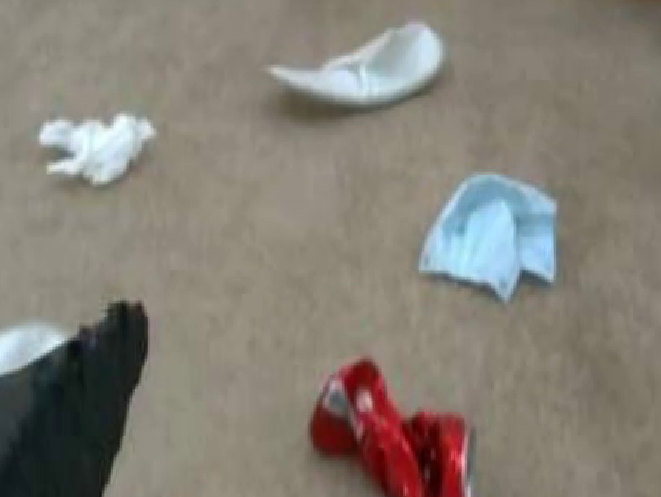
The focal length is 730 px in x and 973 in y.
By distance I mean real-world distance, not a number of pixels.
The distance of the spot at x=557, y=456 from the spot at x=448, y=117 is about 43.8 cm.
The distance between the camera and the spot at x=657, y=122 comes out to 88.3 cm.
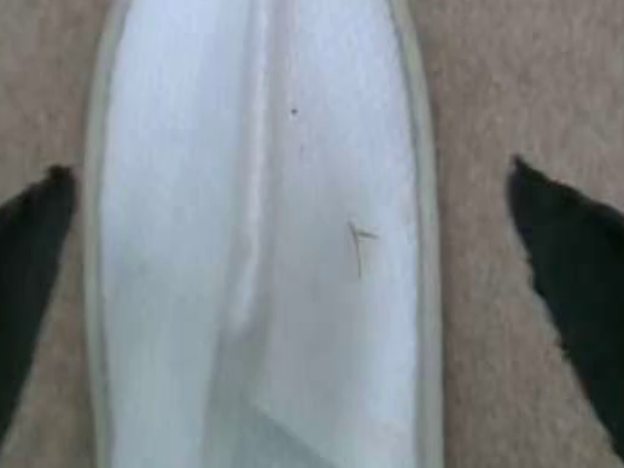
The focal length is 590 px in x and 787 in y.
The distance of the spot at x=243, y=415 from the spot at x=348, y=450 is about 2.8 cm.
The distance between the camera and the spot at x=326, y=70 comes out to 17.2 cm.
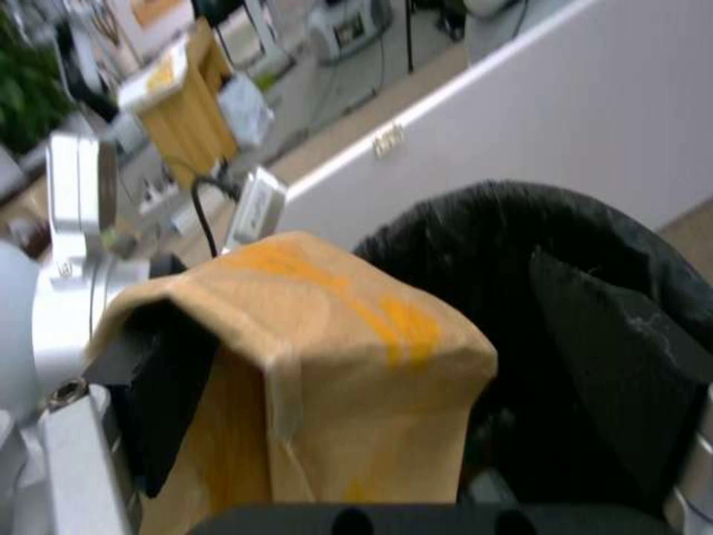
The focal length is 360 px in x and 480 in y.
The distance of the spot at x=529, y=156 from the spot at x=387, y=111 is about 113.9 cm.
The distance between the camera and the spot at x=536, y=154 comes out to 57.4 cm.
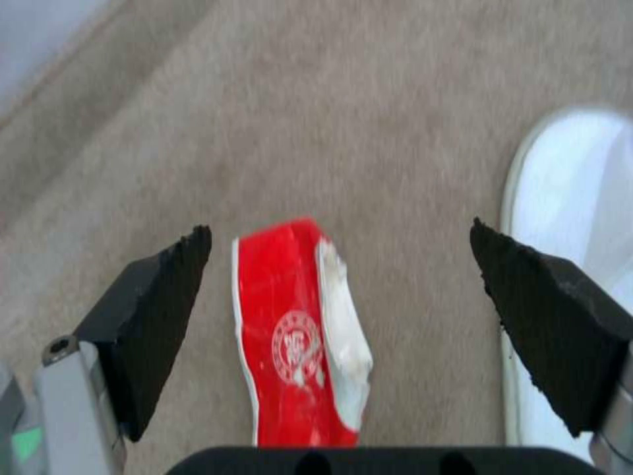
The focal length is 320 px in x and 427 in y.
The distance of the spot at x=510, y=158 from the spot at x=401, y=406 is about 19.3 cm.
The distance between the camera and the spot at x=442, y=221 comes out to 28.0 cm.
